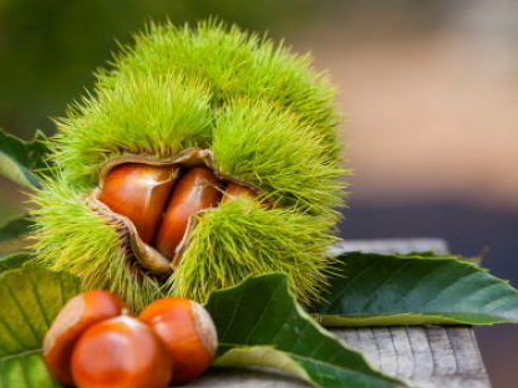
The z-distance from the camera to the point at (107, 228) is 42 centimetres.
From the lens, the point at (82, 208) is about 43 centimetres away.
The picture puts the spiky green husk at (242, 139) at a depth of 43 centimetres.
